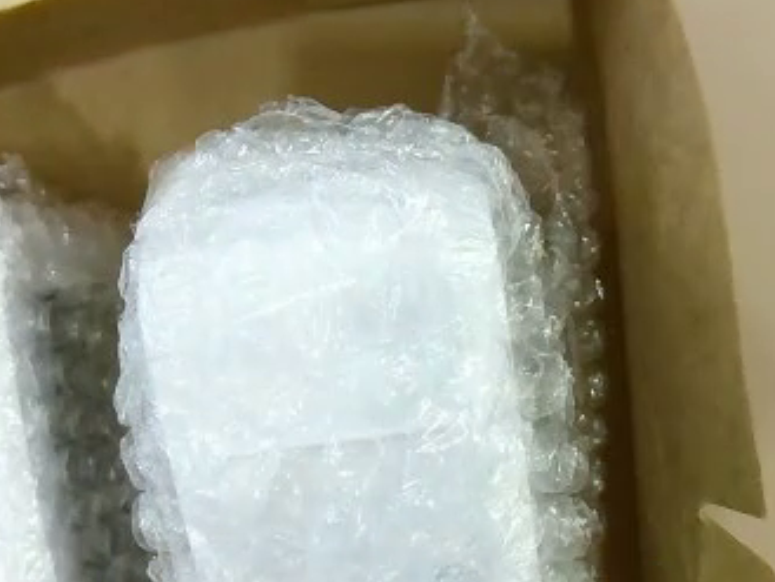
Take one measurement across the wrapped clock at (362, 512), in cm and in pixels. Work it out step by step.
True span ≈ 6.0 cm
Edge pixels: (146, 538), (581, 486)
Span in pixels = √((581 − 146)² + (538 − 486)²) = 438 px
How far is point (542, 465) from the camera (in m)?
0.111
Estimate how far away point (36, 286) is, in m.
0.149
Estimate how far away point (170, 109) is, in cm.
20.2
